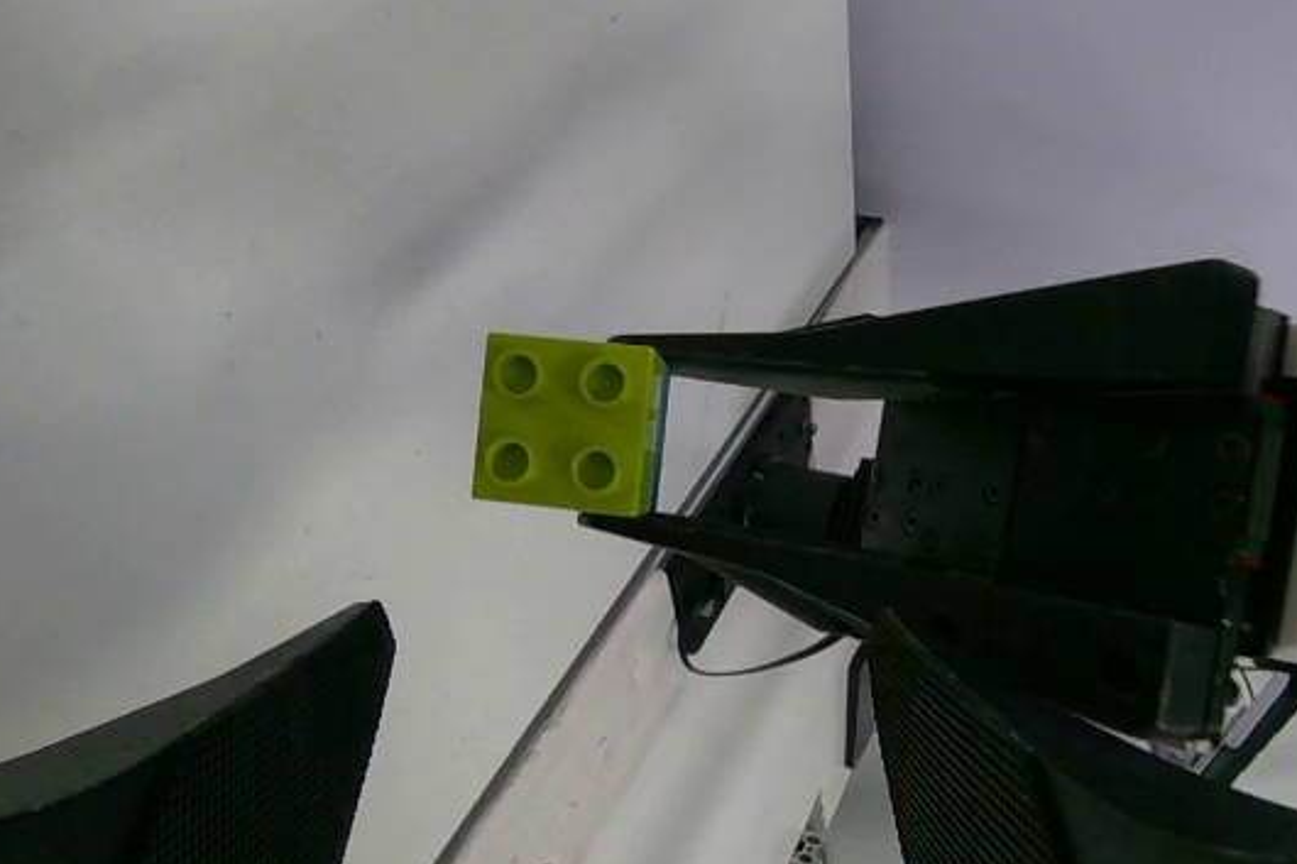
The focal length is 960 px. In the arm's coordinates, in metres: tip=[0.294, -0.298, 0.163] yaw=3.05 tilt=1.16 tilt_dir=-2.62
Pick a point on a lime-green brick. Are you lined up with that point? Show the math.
Lime-green brick: at (571, 409)
Where the gripper would land if it went straight down: (45, 478)
Error right in the image ~ 0.027 m
Error up in the image ~ 0.025 m
Image right, in the arm's axes = (cos(yaw), sin(yaw)) = (cos(3.05), sin(3.05)) = (-0.996, 0.091)
Image up, in the arm's axes = (-sin(yaw), cos(yaw)) = (-0.091, -0.996)
Move = error right * image right + error up * image up = 0.027 * (-0.996, 0.091) + 0.025 * (-0.091, -0.996) = (-0.029, -0.022) m
New position = tip + move = (0.294, -0.298) + (-0.029, -0.022) = (0.265, -0.320) m
Distance to move = sqrt((-0.029)**2 + (-0.022)**2) = 0.036 m
Lined up (within 0.02 m)? 0.036 >= 0.02, so no
